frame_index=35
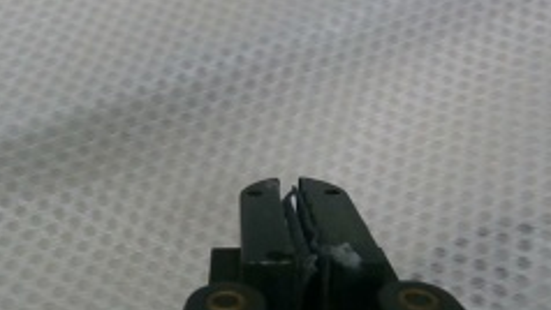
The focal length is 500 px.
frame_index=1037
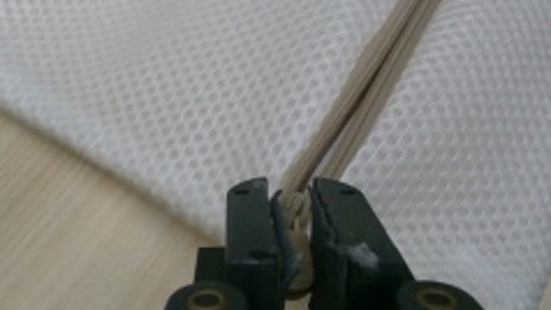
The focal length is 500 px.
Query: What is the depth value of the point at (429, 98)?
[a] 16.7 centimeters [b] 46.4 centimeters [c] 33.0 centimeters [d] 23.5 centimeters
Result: a
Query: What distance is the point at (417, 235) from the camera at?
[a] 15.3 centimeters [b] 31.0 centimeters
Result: a
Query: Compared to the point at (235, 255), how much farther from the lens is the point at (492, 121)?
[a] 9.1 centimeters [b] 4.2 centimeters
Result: a
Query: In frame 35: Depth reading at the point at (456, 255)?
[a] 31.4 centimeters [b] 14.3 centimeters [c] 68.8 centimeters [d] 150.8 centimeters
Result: b
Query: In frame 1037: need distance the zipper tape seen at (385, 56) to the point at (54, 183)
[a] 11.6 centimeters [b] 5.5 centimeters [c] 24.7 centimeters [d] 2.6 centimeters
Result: a
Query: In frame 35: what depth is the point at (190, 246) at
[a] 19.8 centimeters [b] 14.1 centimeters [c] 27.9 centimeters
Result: b
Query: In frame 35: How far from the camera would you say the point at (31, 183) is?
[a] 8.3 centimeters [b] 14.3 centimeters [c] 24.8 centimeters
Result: b
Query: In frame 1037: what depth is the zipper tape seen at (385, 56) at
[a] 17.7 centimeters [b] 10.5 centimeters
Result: a
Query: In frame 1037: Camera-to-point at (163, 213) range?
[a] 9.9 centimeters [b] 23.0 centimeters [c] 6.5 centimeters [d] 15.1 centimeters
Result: d
